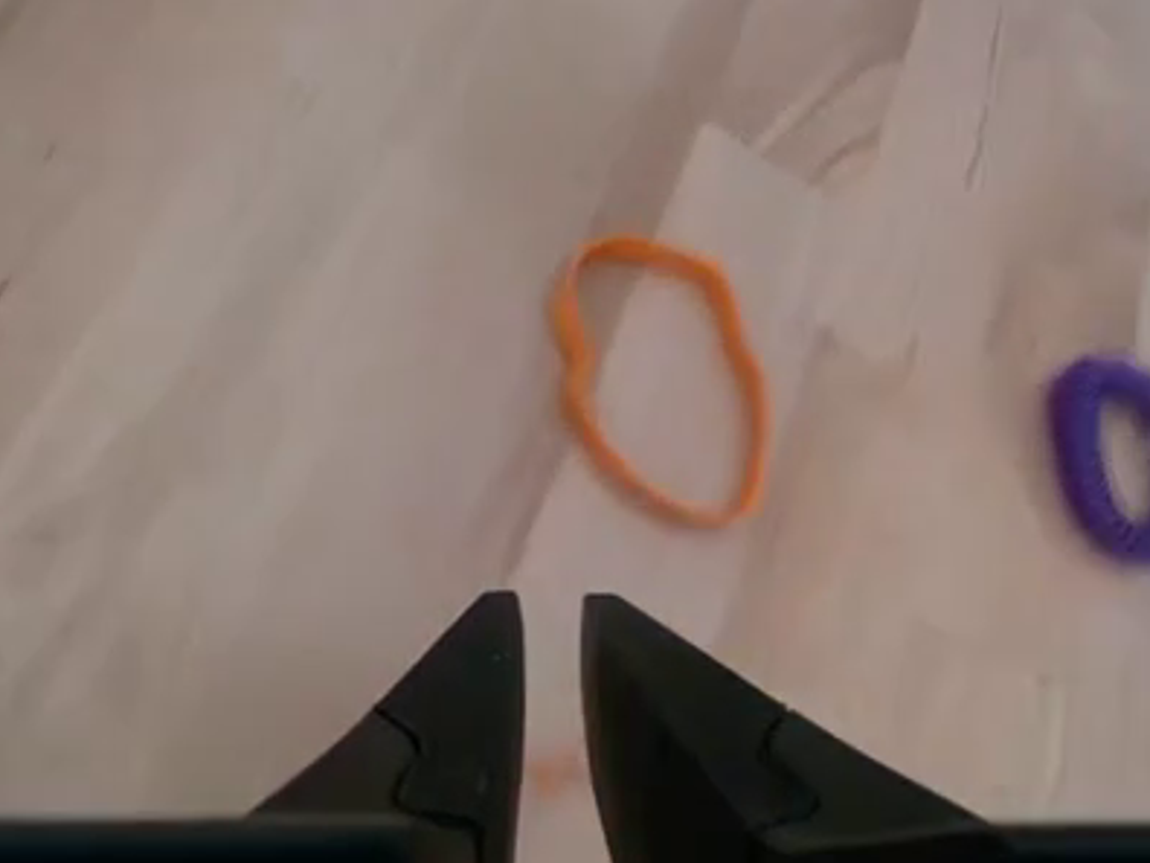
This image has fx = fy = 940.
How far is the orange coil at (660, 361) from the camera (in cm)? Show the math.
Physical size ≈ 6.4 cm
Edge pixels: (644, 240), (683, 522)
Size in pixels = √((683 - 644)² + (522 - 240)²) = 285 px
Distance from the camera = focal length × physical size / size in pixels = 940 × 6.4 / 285 = 21.1 cm
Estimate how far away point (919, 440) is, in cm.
22.4
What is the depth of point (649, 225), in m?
0.21
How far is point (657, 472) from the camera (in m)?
0.20
